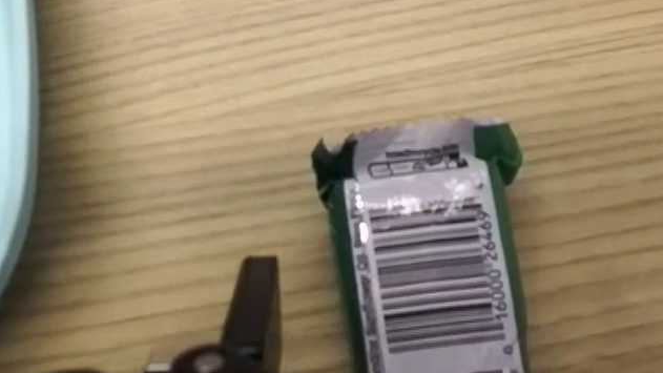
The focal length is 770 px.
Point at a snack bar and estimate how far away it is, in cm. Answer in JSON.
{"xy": [436, 290], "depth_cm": 16.4}
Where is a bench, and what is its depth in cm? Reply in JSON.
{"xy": [336, 17], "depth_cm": 20.8}
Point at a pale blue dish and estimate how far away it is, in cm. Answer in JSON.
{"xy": [17, 89], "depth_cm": 16.9}
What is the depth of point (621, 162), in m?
0.20
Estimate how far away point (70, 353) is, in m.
0.18
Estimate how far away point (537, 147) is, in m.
0.20
